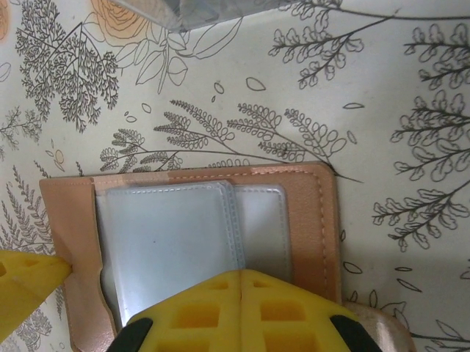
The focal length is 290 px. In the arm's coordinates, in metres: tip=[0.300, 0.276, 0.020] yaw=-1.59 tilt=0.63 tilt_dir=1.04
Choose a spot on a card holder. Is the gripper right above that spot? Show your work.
Card holder: pixel (172, 237)
Spot straight below the gripper: (251, 275)
Offset right in the picture ≈ -0.028 m
Offset up in the picture ≈ 0.011 m
Picture right, in the arm's axes = (cos(yaw), sin(yaw)) = (cos(-1.59), sin(-1.59)) = (-0.019, -1.000)
Picture up, in the arm's axes = (-sin(yaw), cos(yaw)) = (1.000, -0.019)
Move = offset right * picture right + offset up * picture up = -0.028 * (-0.019, -1.000) + 0.011 * (1.000, -0.019) = (0.012, 0.028) m
Goal = tip + move = (0.300, 0.276) + (0.012, 0.028) = (0.312, 0.304) m
Length of the move = sqrt(0.012^2 + 0.028^2) = 0.030 m
Lined up (within 0.02 m)? 0.030 >= 0.02, so no
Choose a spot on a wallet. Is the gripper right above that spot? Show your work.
Wallet: pixel (294, 194)
Spot straight below the gripper: (251, 275)
Offset right in the picture ≈ 0.016 m
Offset up in the picture ≈ 0.031 m
Picture right, in the arm's axes = (cos(yaw), sin(yaw)) = (cos(-1.59), sin(-1.59)) = (-0.019, -1.000)
Picture up, in the arm's axes = (-sin(yaw), cos(yaw)) = (1.000, -0.019)
Move = offset right * picture right + offset up * picture up = 0.016 * (-0.019, -1.000) + 0.031 * (1.000, -0.019) = (0.031, -0.017) m
Goal = tip + move = (0.300, 0.276) + (0.031, -0.017) = (0.331, 0.259) m
Length of the move = sqrt(0.031^2 + (-0.017)^2) = 0.035 m
Lined up (within 0.02 m)? 0.035 >= 0.02, so no
